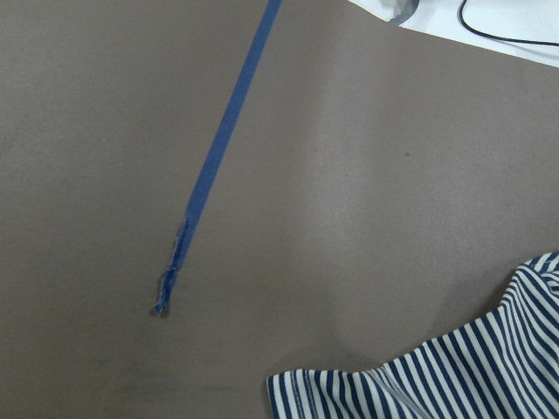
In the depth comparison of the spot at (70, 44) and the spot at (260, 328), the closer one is the spot at (260, 328).
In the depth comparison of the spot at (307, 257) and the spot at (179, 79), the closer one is the spot at (307, 257).
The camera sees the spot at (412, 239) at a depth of twenty-five centimetres.
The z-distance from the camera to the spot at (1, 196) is twenty-four centimetres.
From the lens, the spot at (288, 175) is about twenty-six centimetres away.
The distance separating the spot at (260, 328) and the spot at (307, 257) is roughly five centimetres.
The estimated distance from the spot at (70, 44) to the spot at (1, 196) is twelve centimetres.
